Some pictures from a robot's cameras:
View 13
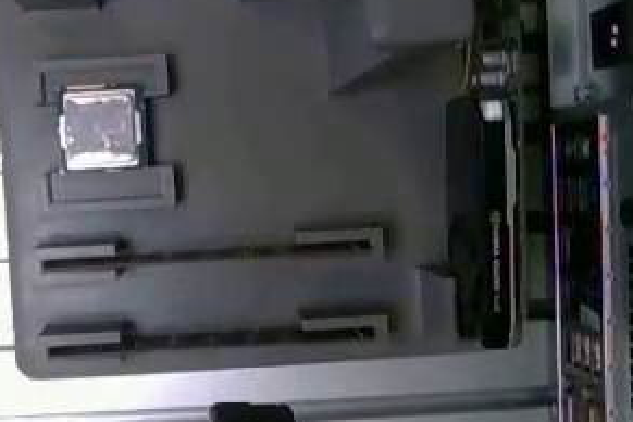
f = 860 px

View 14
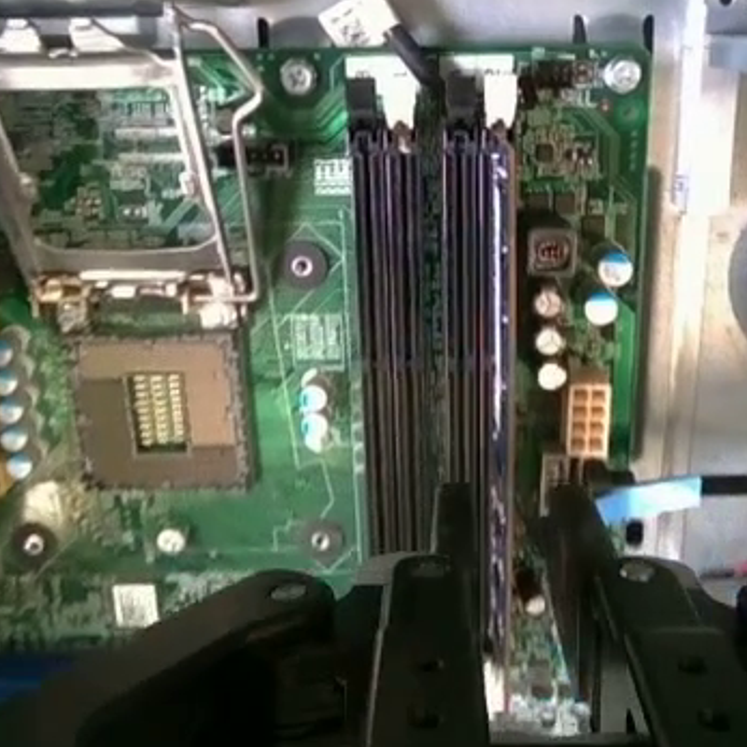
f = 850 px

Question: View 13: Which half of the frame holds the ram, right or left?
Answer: left

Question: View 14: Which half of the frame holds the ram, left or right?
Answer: right

